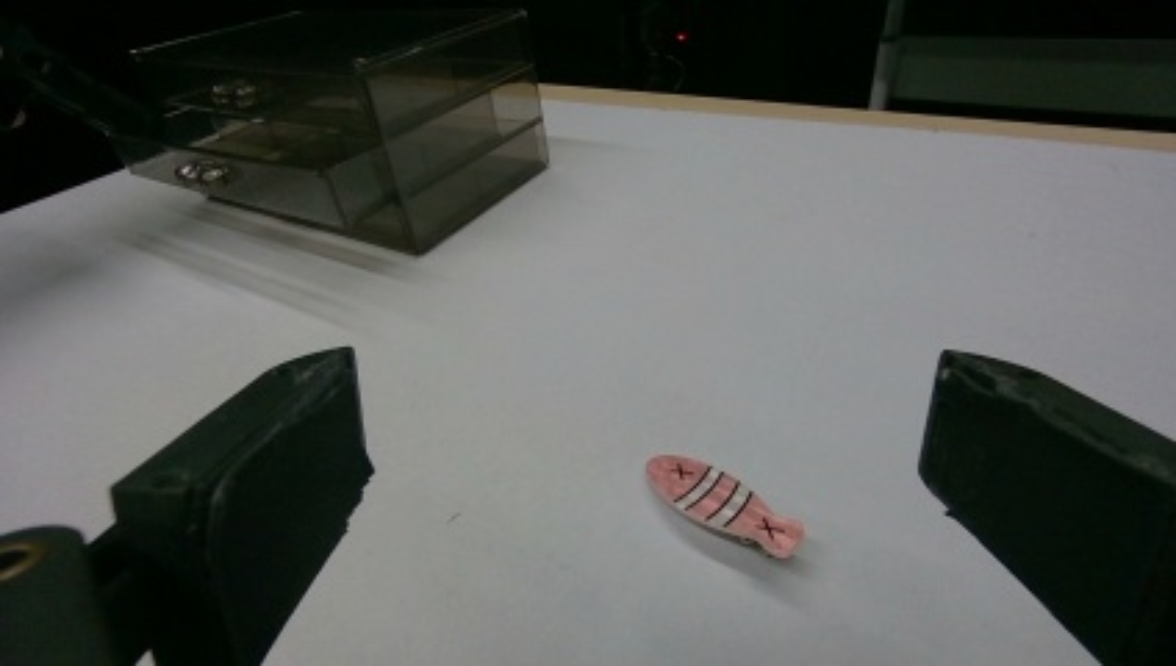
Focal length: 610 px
physical length of the clip @ (722, 500): 0.053 m
measured depth of the box @ (345, 117): 0.305 m
